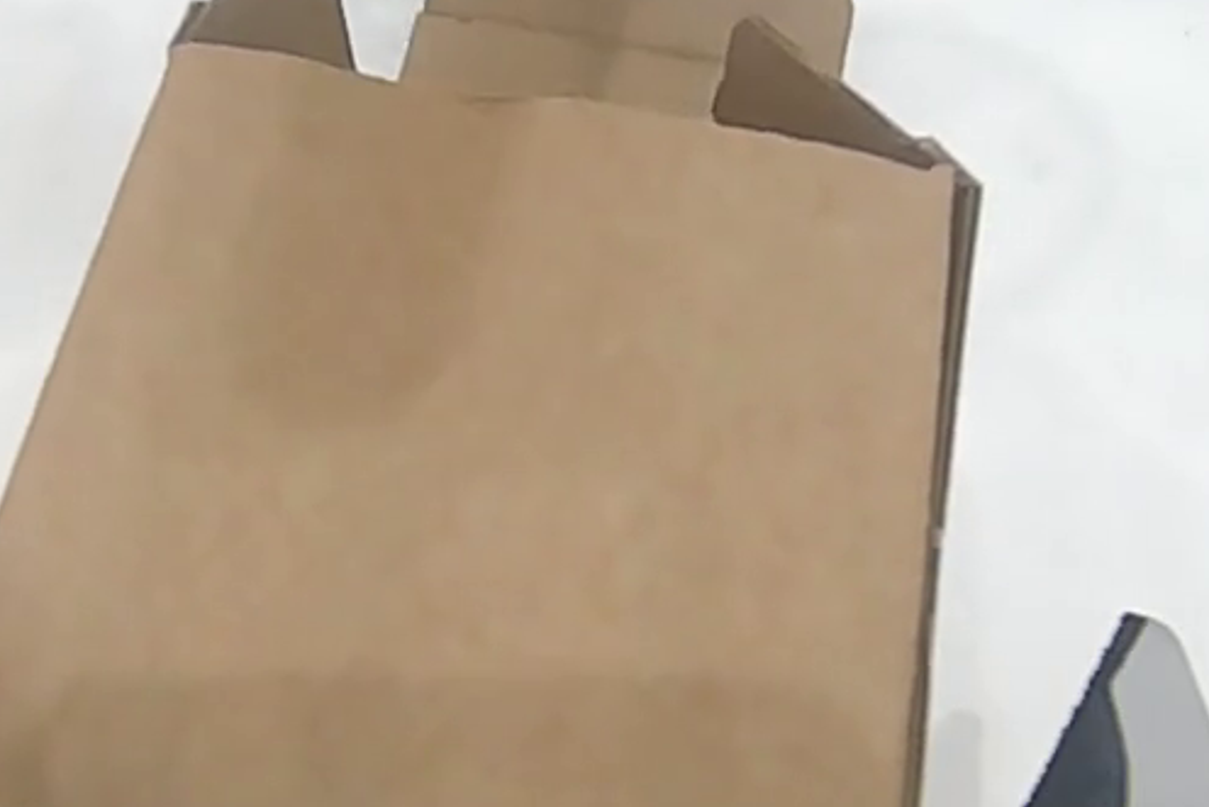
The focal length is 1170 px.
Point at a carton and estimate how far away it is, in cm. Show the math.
Location: (466, 544)
Opposite edges: (61, 344), (938, 520)
Size in the image = √((938 - 61)² + (520 - 344)²) = 894 px
Physical size ≈ 8.1 cm
Distance from the camera = focal length · physical size / size in the image = 1170 · 8.1 / 894 = 10.6 cm
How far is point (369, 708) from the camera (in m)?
0.094
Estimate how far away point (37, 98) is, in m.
0.220
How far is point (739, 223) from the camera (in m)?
0.109
